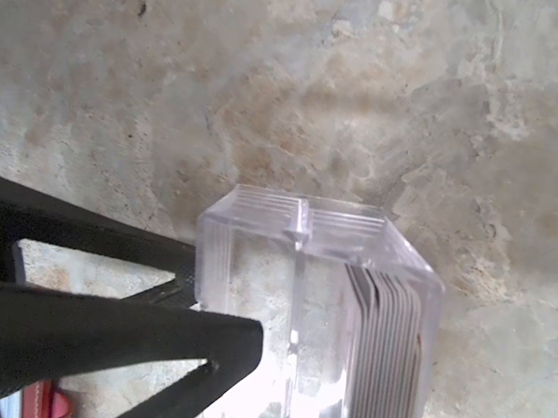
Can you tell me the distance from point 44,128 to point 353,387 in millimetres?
176

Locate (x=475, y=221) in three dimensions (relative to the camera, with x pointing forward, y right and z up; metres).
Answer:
(0.130, 0.068, -0.004)

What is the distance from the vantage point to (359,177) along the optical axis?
0.480ft

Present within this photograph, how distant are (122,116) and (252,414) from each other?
12.4 centimetres

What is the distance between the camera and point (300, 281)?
0.160m

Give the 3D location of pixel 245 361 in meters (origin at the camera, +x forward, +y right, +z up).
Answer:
(0.126, -0.008, -0.043)

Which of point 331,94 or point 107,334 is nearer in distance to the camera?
point 107,334

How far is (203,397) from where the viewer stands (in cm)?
12.0

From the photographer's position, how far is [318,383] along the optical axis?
0.160 meters

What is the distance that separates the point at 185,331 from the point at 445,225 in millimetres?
87

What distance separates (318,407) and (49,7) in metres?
0.184

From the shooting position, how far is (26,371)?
8.9 cm

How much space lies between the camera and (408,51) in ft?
0.442

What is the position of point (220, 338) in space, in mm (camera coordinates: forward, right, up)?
(117, -14, -33)

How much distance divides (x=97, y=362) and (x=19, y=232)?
6.6 cm

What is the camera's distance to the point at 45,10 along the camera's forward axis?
194 millimetres

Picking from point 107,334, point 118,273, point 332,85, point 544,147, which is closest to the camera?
point 107,334

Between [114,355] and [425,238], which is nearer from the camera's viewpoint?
[114,355]

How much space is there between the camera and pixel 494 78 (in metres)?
0.124

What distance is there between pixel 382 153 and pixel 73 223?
0.101 metres

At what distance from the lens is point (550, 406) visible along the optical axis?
124mm

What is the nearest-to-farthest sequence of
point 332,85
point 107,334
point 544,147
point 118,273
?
1. point 107,334
2. point 544,147
3. point 332,85
4. point 118,273

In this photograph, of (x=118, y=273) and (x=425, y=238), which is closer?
(x=425, y=238)
